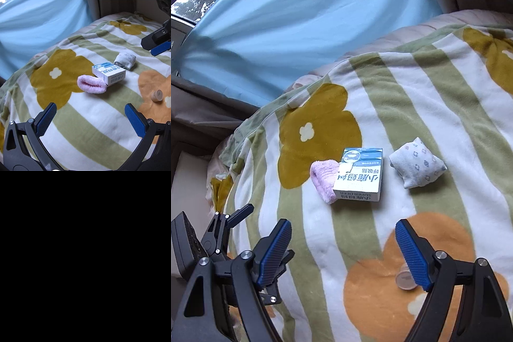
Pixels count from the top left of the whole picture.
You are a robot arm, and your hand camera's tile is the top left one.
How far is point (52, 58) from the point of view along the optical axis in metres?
0.322

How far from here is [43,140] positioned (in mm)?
155

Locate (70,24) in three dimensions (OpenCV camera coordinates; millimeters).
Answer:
(-158, -572, 606)

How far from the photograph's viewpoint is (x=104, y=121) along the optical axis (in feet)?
0.579

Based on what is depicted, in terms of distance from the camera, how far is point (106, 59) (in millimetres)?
284

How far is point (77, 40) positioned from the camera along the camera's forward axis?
15.01 inches

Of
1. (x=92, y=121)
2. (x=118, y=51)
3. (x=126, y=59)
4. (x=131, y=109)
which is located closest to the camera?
(x=131, y=109)

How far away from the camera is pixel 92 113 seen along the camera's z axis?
0.635 ft

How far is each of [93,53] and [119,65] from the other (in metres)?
0.114

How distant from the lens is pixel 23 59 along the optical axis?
1.698ft

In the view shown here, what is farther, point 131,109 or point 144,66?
point 144,66

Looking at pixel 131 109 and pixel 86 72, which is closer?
pixel 131 109

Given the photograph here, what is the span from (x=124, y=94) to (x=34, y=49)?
72.7 centimetres

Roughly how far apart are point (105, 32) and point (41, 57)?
0.381 metres

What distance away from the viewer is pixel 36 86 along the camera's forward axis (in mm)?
285

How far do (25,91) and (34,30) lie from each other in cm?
50.3

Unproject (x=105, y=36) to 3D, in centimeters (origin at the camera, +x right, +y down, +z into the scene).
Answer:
(10.7, -26.8, 38.3)

